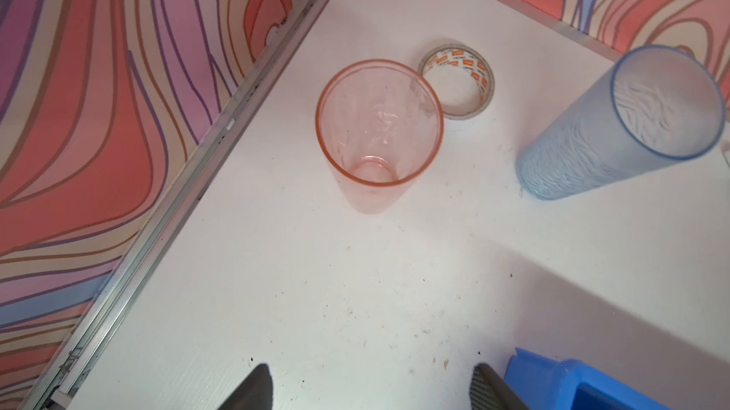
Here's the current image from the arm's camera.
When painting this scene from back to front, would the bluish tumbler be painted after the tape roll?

Yes.

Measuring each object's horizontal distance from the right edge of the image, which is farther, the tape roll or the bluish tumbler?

The tape roll.

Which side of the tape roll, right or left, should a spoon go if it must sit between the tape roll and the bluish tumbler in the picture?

Right.

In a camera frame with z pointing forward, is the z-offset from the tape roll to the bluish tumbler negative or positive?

Negative.

